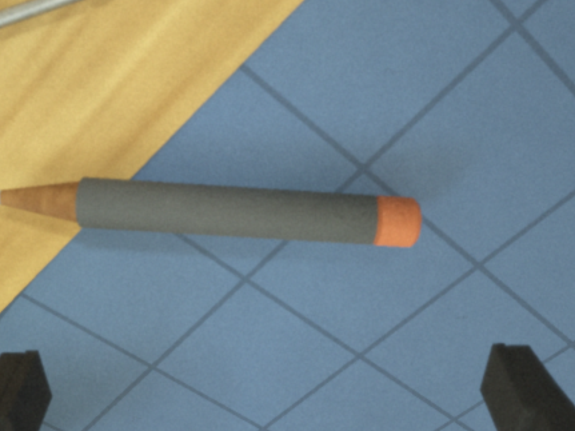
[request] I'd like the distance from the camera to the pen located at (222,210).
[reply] 4.6 in
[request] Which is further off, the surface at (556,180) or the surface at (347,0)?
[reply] the surface at (556,180)
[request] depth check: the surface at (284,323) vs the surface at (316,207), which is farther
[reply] the surface at (284,323)
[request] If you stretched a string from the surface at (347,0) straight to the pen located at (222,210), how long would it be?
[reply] 1.9 in
